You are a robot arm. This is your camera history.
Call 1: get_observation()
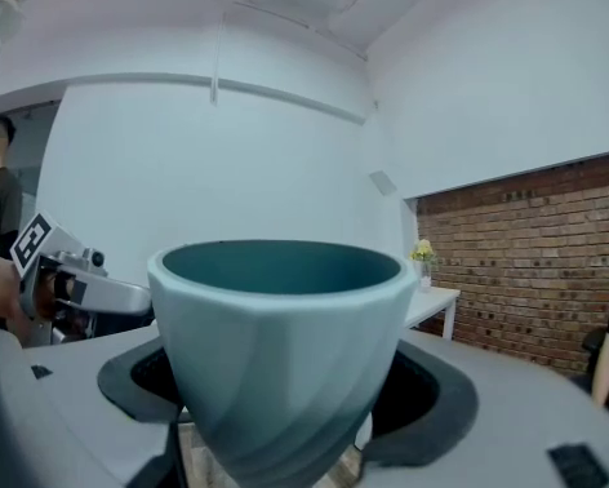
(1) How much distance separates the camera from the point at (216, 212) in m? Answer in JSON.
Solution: {"answer_m": 0.946}
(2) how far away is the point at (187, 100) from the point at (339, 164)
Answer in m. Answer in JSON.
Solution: {"answer_m": 1.093}
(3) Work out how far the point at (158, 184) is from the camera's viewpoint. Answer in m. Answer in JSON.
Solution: {"answer_m": 0.792}
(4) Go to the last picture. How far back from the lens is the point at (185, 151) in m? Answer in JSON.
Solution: {"answer_m": 0.849}
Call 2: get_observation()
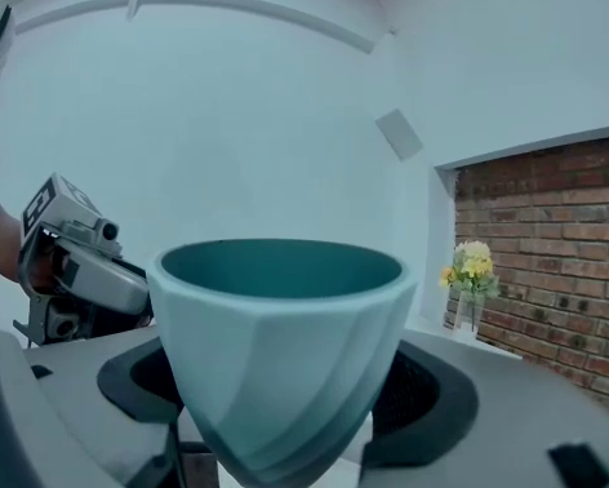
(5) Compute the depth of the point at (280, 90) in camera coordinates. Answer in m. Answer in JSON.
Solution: {"answer_m": 0.615}
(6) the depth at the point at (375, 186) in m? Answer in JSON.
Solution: {"answer_m": 0.817}
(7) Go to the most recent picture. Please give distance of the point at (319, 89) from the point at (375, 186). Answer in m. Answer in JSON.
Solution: {"answer_m": 0.485}
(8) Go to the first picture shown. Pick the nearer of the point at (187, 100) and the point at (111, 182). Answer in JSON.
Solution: {"answer": "point at (111, 182)"}
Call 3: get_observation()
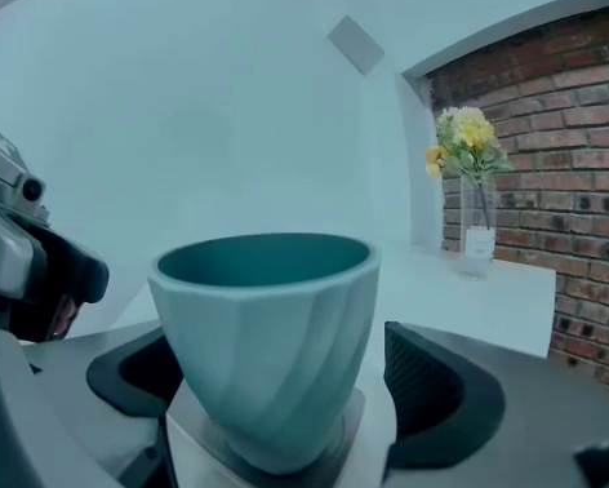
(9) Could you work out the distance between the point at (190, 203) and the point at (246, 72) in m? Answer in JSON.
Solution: {"answer_m": 0.445}
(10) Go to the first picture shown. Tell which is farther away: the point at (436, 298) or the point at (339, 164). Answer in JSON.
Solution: {"answer": "point at (339, 164)"}
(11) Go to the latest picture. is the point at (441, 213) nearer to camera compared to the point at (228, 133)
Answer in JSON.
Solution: {"answer": false}
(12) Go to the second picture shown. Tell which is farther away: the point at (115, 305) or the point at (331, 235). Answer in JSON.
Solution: {"answer": "point at (331, 235)"}
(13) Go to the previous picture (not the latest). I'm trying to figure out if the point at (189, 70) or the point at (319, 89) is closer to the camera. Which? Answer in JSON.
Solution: {"answer": "point at (189, 70)"}
